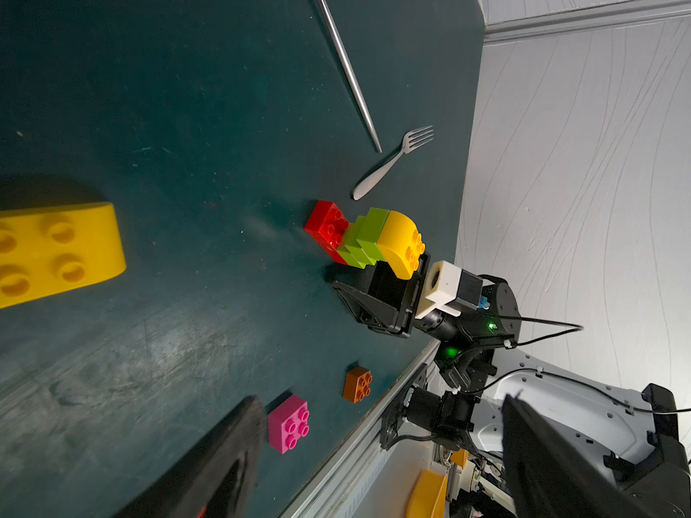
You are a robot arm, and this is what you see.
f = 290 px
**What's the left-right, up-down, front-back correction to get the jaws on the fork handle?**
left by 13 millimetres, up by 1 millimetre, forward by 292 millimetres

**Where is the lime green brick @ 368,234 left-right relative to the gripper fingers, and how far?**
left by 14 millimetres

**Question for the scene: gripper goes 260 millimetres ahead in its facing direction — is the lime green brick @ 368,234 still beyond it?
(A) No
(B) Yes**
A

